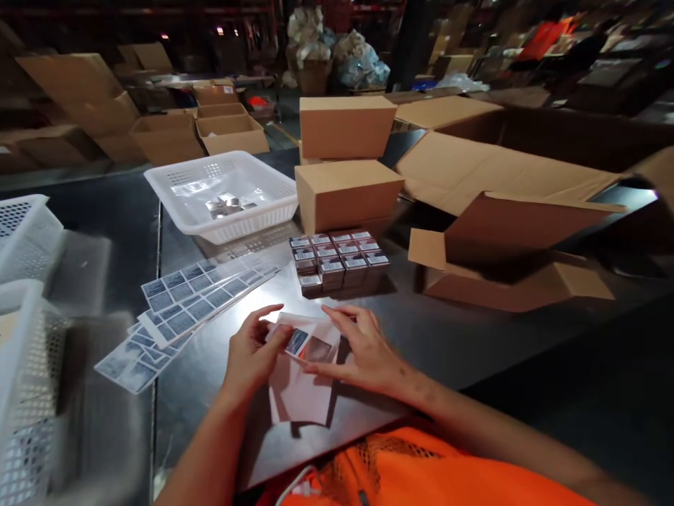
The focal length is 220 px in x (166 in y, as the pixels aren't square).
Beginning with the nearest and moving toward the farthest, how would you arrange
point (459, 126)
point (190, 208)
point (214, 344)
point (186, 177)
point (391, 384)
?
point (391, 384)
point (214, 344)
point (190, 208)
point (186, 177)
point (459, 126)

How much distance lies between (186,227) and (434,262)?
48.5 cm

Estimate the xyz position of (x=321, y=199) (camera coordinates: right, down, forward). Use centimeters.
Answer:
(-2.8, -12.2, 37.5)

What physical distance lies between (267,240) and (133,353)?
385 millimetres

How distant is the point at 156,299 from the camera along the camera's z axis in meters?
0.411

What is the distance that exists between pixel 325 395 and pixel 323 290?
0.686ft

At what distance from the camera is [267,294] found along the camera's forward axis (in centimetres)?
144.1

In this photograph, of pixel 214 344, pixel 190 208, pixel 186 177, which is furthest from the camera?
pixel 186 177

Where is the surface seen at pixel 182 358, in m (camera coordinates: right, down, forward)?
(-0.259, 0.235, 0.346)

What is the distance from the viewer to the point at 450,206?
516 mm

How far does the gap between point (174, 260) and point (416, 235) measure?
55.3 cm

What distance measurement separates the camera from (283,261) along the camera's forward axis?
0.522 metres

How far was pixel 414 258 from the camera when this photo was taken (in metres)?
0.406

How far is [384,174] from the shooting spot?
1.372ft

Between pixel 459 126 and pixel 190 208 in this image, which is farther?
pixel 459 126

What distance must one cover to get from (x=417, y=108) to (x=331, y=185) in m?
0.641

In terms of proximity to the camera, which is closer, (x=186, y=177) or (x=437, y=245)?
(x=437, y=245)

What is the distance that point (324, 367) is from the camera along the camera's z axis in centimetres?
28.2

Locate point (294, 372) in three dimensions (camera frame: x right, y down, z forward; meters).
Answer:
(-0.060, 0.216, 0.304)

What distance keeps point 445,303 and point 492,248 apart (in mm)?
161

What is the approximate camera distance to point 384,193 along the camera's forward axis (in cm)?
41.6

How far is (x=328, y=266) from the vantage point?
38.5 centimetres
